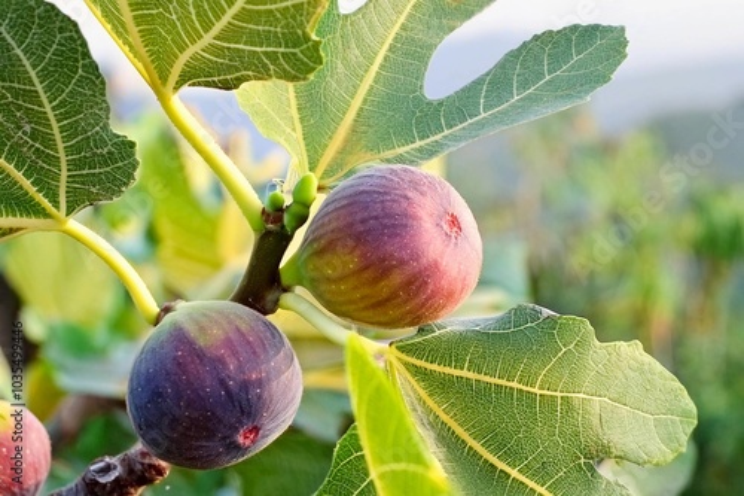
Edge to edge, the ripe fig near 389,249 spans 4 cm.
